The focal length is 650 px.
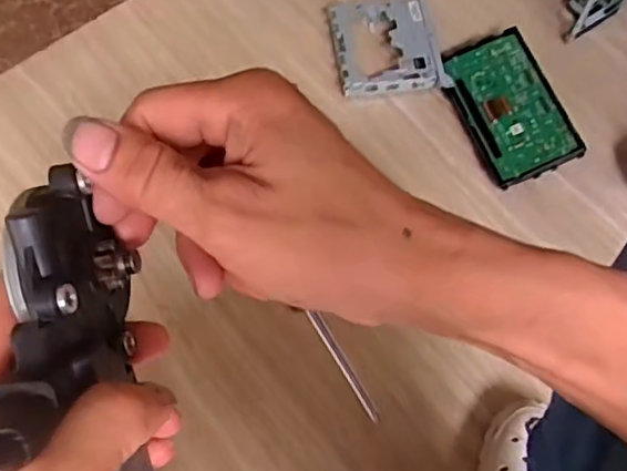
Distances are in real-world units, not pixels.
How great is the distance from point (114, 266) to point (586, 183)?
2.586 ft

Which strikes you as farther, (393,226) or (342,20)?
(342,20)

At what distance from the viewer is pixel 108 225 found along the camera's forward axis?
9.94 inches

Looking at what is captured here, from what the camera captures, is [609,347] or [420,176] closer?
[609,347]

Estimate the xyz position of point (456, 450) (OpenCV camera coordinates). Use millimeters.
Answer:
(162, 247, 723)

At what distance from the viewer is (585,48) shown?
0.99m

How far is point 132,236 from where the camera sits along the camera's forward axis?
256 millimetres

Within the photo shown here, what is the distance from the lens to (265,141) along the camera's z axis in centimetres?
21.9

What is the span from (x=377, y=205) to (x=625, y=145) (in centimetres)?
77.5

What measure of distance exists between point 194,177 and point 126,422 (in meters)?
0.08

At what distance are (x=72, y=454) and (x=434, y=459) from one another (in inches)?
24.13

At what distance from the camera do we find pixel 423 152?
882mm

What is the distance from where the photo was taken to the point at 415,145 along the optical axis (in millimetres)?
886

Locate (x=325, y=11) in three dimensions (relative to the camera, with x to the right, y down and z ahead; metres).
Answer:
(0.014, -0.303, 0.948)

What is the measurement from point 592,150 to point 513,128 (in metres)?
0.12

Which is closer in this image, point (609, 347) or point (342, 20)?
point (609, 347)

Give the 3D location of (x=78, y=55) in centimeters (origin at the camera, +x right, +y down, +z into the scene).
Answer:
(-32.5, -24.0, 91.8)

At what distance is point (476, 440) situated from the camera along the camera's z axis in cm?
72.3

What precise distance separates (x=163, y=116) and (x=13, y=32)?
0.82 m

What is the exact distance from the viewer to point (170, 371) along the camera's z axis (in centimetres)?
72.8

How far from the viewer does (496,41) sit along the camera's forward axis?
0.92 m
